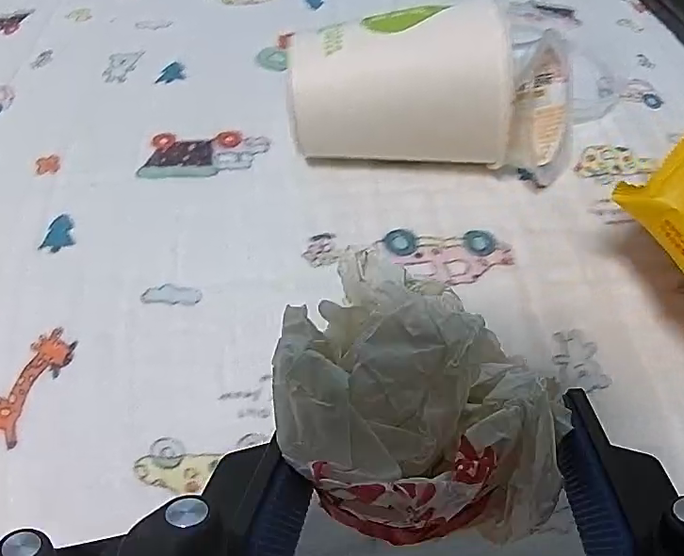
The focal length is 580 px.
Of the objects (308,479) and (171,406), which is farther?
(171,406)

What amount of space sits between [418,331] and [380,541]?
0.090 metres

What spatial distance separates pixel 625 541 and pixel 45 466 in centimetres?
17.0

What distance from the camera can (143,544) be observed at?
0.232ft

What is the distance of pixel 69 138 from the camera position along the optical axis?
0.818ft

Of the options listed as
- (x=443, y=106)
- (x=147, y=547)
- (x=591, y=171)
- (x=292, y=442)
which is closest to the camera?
(x=147, y=547)

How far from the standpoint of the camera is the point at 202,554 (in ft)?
0.238

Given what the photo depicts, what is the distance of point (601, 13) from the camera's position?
349 mm

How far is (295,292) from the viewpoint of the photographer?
0.208 meters

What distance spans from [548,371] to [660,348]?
5.1 cm

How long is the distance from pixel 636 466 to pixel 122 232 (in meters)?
0.199

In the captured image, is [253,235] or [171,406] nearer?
[171,406]

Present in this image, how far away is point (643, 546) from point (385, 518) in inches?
1.69

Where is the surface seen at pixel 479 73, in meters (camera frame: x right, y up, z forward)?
(0.048, 0.074, 0.195)

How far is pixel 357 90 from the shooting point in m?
0.206

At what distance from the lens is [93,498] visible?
6.36 inches

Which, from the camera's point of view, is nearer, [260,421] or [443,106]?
[260,421]

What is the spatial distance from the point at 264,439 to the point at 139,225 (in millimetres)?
101

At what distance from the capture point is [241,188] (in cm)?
23.5

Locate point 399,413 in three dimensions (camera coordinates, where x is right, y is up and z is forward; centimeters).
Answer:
(0.9, -2.2, 9.2)

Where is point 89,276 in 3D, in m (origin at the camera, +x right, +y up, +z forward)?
(-0.097, 0.000, 0.207)

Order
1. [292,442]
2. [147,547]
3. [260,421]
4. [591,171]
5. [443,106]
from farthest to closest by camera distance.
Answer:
[591,171], [443,106], [260,421], [292,442], [147,547]

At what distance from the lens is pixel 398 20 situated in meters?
0.206
